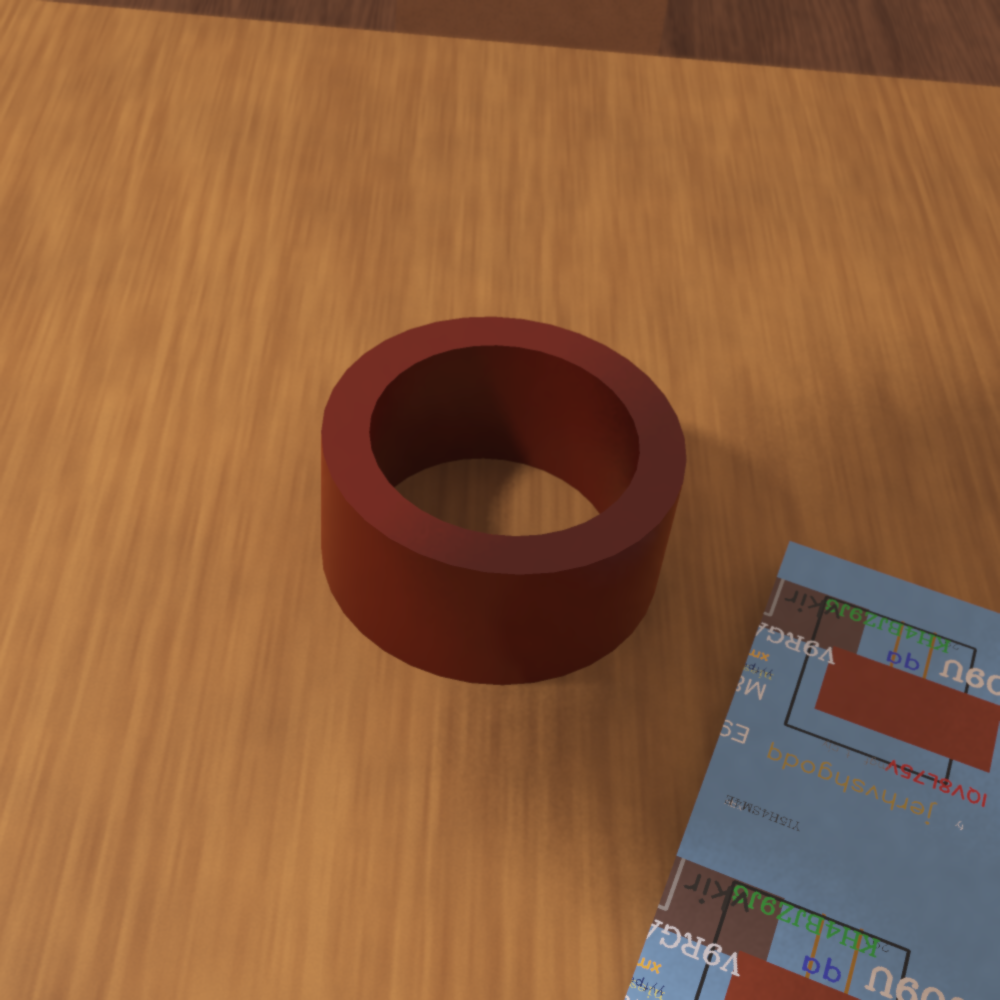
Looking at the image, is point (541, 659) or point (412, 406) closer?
point (541, 659)

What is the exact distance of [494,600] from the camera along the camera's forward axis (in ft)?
1.267

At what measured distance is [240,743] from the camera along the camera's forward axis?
39.3 cm

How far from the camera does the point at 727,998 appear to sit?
34.2 centimetres

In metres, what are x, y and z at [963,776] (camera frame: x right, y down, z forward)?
(0.123, 0.073, 0.390)

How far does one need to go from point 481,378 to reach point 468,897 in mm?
158

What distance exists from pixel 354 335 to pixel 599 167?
145 mm

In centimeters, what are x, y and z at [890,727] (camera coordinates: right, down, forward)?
(10.6, 6.2, 39.9)

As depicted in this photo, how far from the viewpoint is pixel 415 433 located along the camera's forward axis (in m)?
0.453

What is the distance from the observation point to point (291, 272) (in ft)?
1.738

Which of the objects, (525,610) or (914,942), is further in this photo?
(525,610)

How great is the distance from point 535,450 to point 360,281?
108 mm

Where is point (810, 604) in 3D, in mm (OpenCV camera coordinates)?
(90, 30, 427)

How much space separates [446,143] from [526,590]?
271mm

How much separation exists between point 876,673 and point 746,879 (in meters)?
0.079

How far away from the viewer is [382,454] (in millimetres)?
442

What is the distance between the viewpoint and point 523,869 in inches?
14.74

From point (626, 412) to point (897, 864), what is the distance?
0.144 meters

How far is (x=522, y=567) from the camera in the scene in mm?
380

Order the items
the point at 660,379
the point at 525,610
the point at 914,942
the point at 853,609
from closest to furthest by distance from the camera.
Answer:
the point at 914,942 → the point at 525,610 → the point at 853,609 → the point at 660,379

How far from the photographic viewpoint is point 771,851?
370 millimetres

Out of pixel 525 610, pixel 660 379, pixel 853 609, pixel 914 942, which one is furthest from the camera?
pixel 660 379
